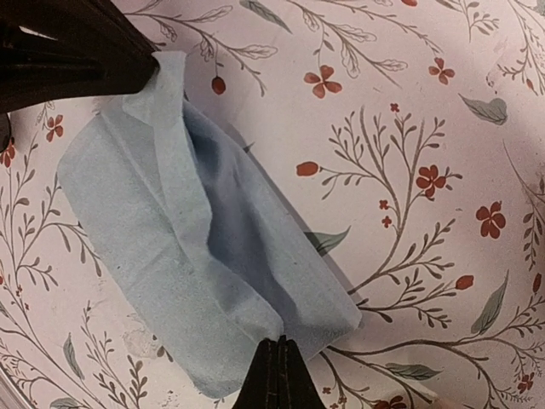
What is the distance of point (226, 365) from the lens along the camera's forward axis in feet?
0.36

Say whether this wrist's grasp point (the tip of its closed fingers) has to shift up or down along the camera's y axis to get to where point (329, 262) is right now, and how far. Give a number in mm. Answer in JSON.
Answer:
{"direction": "up", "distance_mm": 30}

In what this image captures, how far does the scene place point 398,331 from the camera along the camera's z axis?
104 millimetres

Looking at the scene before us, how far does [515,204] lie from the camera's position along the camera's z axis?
101 millimetres

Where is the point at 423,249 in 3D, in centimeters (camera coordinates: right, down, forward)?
(5.9, 1.8, 10.4)

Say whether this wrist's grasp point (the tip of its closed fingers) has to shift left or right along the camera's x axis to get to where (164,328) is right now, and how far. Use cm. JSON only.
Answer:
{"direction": "left", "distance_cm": 4.8}

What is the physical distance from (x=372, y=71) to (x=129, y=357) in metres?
0.17

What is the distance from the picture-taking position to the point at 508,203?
0.10 metres

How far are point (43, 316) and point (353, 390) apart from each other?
163 millimetres

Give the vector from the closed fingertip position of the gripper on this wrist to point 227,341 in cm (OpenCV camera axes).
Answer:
(-2.0, 0.4, 1.6)

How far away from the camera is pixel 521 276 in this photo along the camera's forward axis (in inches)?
3.92

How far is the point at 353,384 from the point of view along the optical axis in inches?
4.15

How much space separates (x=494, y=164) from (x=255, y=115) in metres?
0.11

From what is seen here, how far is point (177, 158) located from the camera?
0.10 meters

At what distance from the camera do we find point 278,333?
96mm

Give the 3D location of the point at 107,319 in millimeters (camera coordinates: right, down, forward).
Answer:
(-78, 54, 114)

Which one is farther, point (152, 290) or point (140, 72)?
point (152, 290)

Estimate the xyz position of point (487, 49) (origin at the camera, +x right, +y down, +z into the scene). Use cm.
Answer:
(10.4, -7.5, 10.2)

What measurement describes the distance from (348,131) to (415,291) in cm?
6.9

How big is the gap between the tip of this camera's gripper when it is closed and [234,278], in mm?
31

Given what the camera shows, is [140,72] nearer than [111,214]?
Yes

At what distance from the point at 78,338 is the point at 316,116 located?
0.16 meters

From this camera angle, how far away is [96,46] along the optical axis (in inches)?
2.64

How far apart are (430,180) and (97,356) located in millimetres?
175
